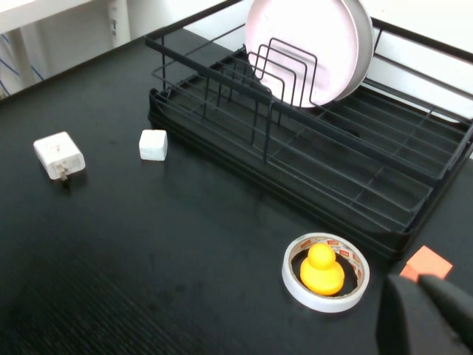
Query: With the photo rotated by one half turn, is the white cube located at (x=153, y=140) to the right or left of the duck located at (x=322, y=275)?
A) right B) left
Result: A
Query: If a level laser beam moves downward across the image from its top, which of the duck located at (x=322, y=275) or the white cube located at (x=153, y=140) does it cross first?
A) the white cube B) the duck
Result: A
Query: Suppose a fan blew on the duck located at (x=322, y=275) from the side that faces the centre of the picture. Which way would it get pushed, left or right?
A) right B) left
Result: A
